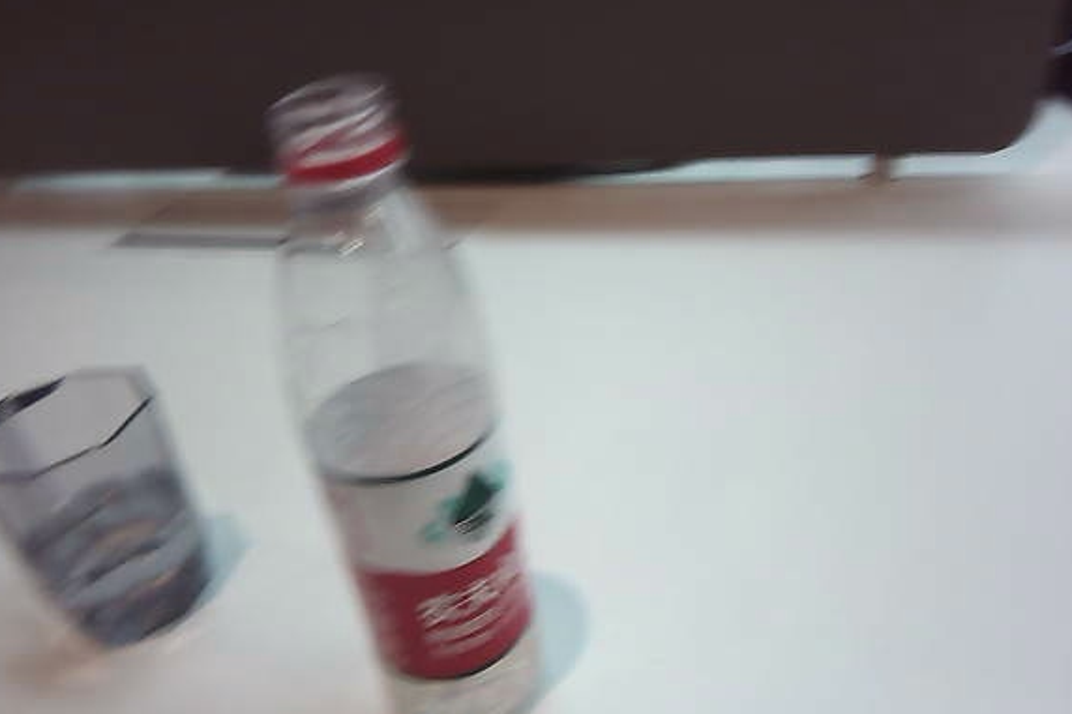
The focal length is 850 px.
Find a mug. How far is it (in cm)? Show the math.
Position in the image: (90, 505)
Opposite edges: (34, 386), (139, 641)
Span in the image = √((139 − 34)² + (641 − 386)²) = 276 px
Actual span ≈ 12.5 cm
Depth = focal length × actual span ÷ span in the image = 850 × 12.5 ÷ 276 = 38.5 cm
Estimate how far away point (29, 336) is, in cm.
69.6
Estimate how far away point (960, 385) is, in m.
0.449
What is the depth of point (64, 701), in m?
0.370
